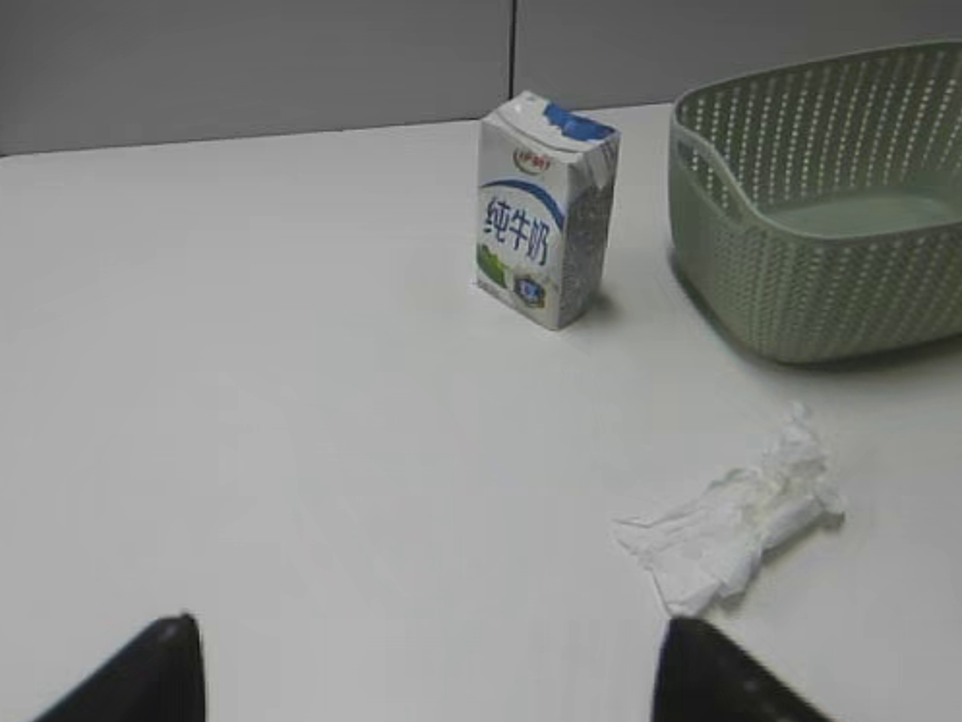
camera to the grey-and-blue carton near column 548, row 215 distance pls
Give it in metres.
0.466
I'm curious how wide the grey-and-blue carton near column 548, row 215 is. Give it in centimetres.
6.7
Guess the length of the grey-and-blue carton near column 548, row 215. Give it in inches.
4.2
